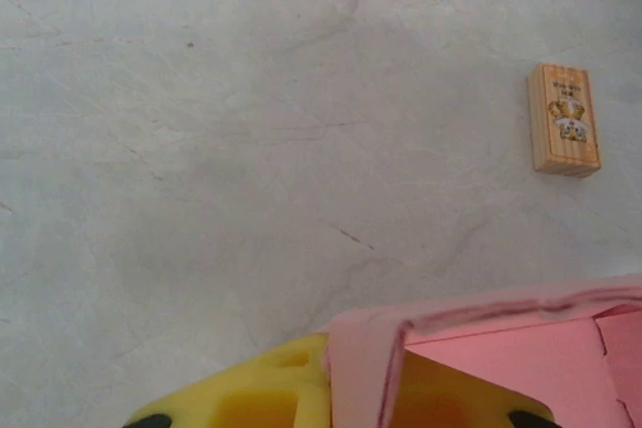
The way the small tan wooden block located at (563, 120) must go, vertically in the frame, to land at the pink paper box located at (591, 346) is down.
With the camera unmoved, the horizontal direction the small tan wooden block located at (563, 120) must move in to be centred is left.
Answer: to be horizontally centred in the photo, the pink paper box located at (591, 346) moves left.
